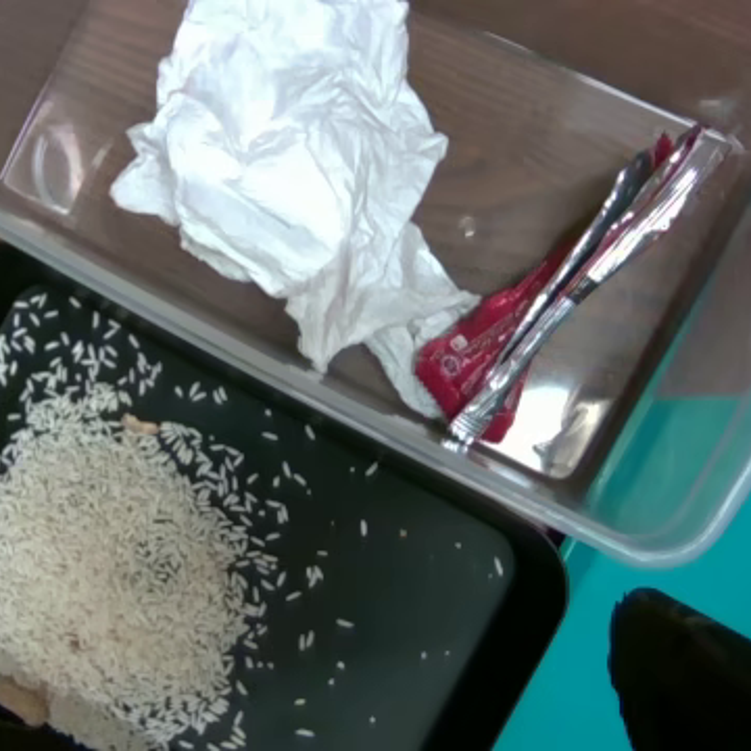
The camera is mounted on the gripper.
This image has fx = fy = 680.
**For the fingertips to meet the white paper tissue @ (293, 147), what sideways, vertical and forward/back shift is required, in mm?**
1 mm right / 36 mm up / 209 mm forward

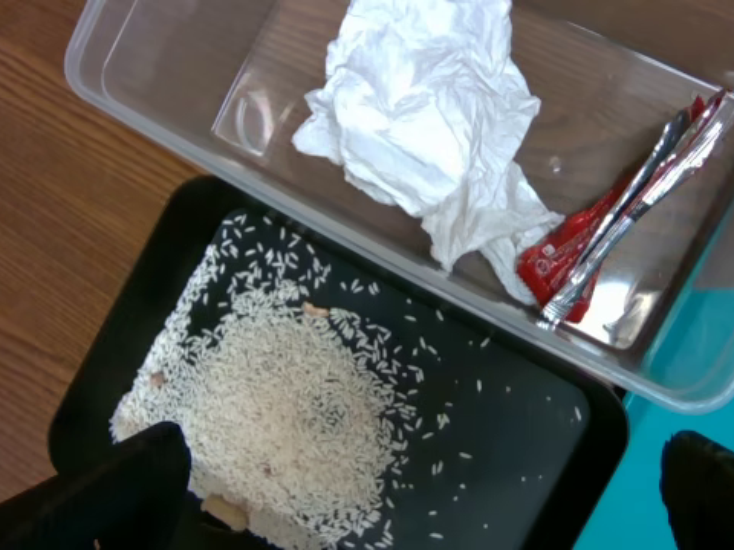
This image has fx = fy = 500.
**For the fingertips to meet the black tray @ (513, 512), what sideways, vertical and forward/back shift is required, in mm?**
48 mm right / 169 mm down / 120 mm forward

